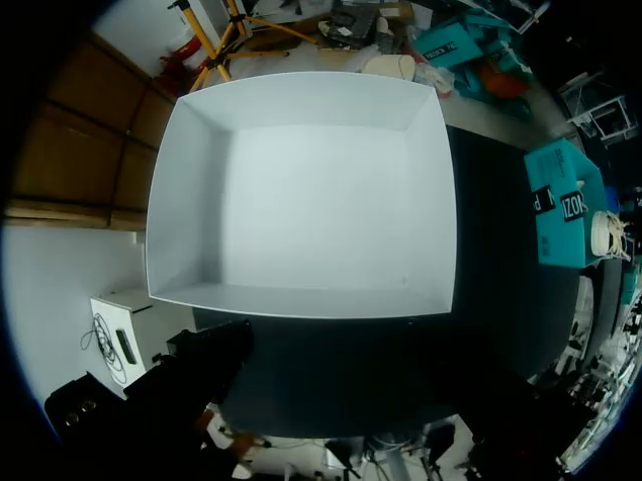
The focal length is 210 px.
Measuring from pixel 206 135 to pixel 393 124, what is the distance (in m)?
0.342

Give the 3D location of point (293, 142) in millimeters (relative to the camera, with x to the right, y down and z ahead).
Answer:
(-49, -173, 350)

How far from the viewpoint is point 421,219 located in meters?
0.291

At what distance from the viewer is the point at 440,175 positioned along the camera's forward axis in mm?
227

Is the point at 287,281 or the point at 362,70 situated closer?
the point at 287,281

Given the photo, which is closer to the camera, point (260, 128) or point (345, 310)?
point (345, 310)

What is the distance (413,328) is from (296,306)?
229 millimetres

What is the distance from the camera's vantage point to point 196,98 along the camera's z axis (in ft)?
0.762

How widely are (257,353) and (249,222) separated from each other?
23.7cm

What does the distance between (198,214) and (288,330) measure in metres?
0.258

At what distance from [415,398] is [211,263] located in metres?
0.492

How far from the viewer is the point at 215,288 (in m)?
0.303

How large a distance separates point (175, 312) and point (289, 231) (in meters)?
0.913

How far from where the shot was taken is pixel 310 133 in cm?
34.9

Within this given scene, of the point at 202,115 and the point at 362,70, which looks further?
the point at 362,70

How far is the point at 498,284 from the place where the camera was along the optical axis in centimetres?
32.9

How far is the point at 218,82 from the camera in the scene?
3.692 ft

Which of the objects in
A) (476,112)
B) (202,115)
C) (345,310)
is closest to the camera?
(345,310)

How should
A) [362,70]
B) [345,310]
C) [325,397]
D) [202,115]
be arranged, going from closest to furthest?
[345,310] → [202,115] → [325,397] → [362,70]

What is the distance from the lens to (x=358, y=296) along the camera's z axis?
0.966ft

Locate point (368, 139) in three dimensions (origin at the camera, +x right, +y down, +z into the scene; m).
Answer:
(0.083, -0.181, 0.346)

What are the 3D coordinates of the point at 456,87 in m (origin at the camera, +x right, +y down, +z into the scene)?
(1.001, -1.173, 1.050)

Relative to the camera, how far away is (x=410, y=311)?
0.213 meters
